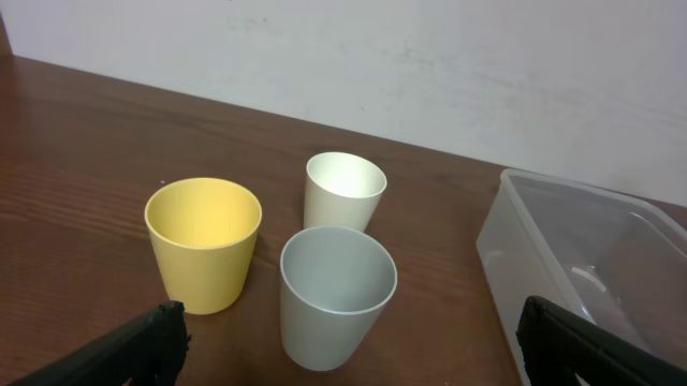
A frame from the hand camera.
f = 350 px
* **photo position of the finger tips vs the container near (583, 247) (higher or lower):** lower
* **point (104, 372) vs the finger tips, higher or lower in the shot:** lower
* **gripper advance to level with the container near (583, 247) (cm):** 27.0
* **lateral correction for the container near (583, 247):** right
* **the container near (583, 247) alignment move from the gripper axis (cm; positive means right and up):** [28.1, -16.5]
